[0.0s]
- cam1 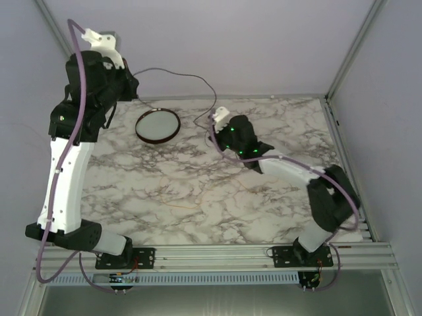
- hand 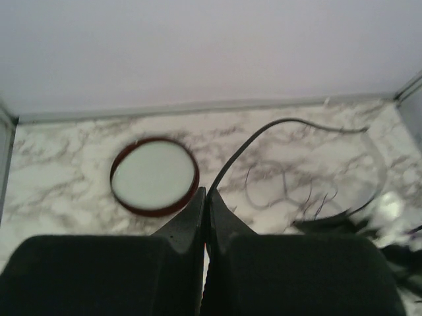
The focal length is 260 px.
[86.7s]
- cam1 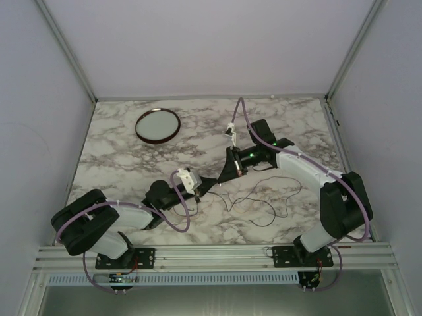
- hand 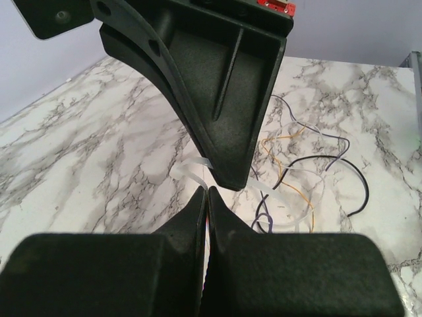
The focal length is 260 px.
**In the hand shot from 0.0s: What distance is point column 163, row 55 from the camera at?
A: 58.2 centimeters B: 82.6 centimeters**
A

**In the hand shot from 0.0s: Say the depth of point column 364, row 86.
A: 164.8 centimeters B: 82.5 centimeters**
B

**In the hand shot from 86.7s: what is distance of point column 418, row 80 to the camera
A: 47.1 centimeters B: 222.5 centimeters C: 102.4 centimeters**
A

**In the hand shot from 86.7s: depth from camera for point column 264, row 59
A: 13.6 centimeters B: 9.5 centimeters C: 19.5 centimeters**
A

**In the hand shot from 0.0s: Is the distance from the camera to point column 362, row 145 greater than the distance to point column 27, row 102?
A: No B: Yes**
B

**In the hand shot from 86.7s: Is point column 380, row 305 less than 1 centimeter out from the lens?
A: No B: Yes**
A

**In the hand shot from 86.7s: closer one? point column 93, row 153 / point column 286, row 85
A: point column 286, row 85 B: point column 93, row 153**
B

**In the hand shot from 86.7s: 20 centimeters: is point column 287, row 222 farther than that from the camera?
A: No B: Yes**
B

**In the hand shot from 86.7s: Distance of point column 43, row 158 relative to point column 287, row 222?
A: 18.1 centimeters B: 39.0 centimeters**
B

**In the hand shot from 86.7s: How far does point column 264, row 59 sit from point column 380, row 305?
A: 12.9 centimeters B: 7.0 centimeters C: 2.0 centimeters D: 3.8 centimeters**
A

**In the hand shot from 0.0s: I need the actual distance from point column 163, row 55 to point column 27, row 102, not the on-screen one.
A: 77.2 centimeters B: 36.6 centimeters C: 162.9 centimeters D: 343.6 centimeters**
B

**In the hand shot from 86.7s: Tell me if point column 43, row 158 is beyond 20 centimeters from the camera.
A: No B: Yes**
B

